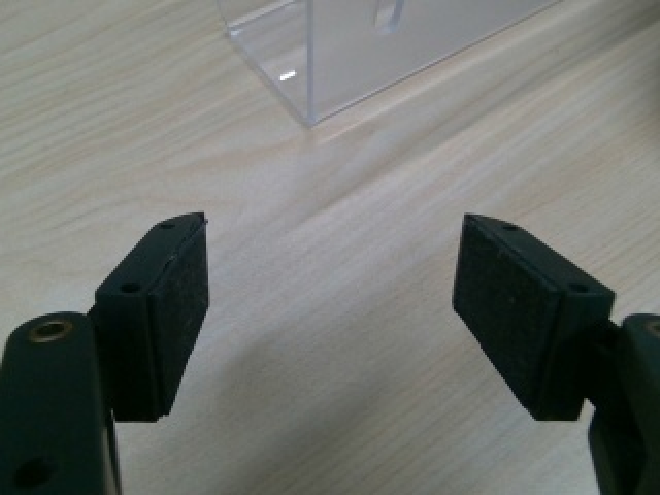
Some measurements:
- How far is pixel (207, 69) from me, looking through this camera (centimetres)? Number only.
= 17.6
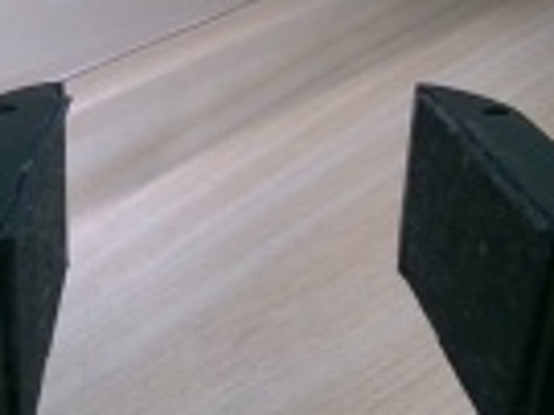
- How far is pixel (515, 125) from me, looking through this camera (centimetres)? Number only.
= 10.2
